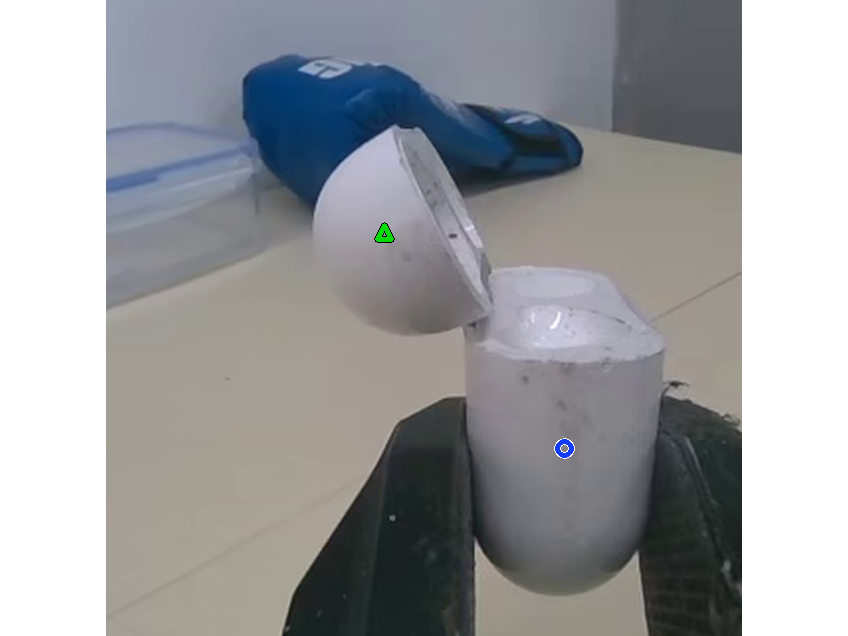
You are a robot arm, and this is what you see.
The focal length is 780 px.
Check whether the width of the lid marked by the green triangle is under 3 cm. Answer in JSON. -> {"result": true}
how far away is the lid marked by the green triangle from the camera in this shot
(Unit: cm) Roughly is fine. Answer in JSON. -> {"result_cm": 7}
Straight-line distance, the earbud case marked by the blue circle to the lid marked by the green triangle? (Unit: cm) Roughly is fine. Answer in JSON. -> {"result_cm": 3}
